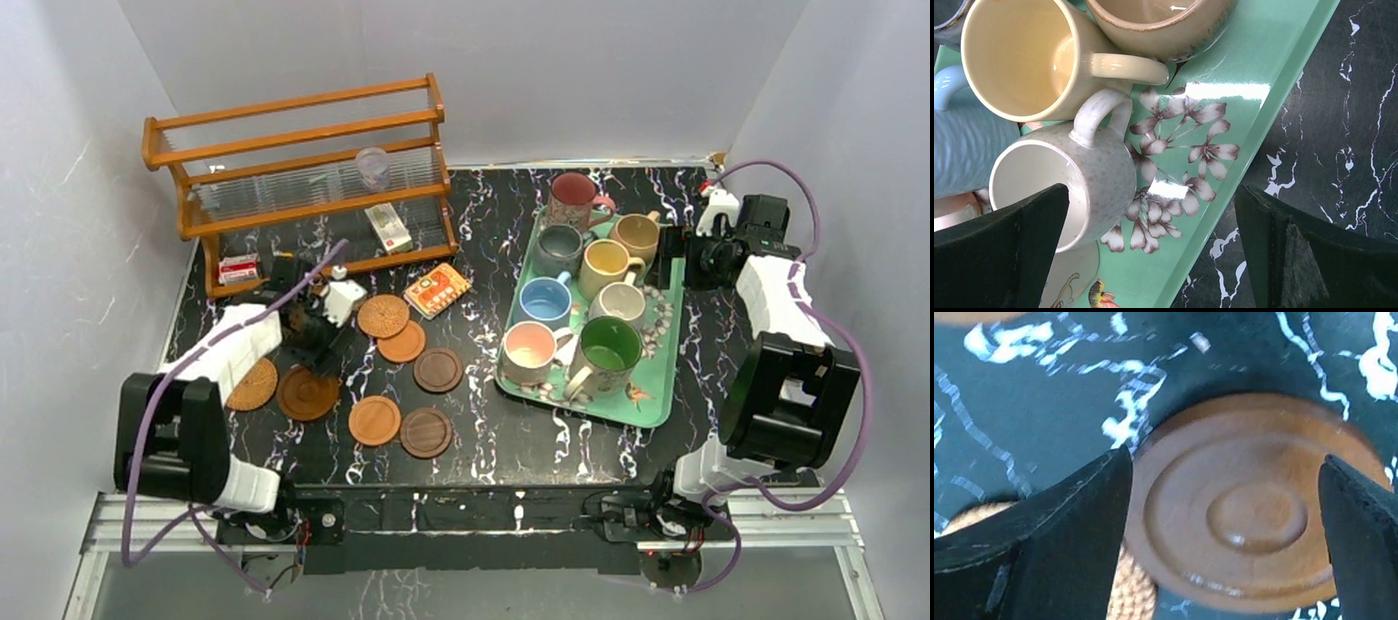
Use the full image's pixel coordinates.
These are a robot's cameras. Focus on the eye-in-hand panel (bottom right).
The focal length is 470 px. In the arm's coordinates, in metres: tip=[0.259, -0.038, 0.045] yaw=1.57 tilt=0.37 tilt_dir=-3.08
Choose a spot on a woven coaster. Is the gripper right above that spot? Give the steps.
Woven coaster: at (1127, 619)
Spot straight below the gripper: (1224, 426)
Gap right in the image: about -0.049 m
Gap up in the image: about -0.117 m
Image right, in the arm's axes = (cos(yaw), sin(yaw)) = (cos(1.57), sin(1.57)) = (0.001, 1.000)
Image up, in the arm's axes = (-sin(yaw), cos(yaw)) = (-1.000, 0.001)
Move = gap right * image right + gap up * image up = -0.049 * (0.001, 1.000) + (-0.117) * (-1.000, 0.001) = (0.117, -0.049) m
New position = tip + move = (0.259, -0.038) + (0.117, -0.049) = (0.376, -0.087) m
Distance to move = sqrt(0.117^2 + (-0.049)^2) = 0.127 m
Lined up (within 0.02 m)? 0.127 >= 0.02, so no
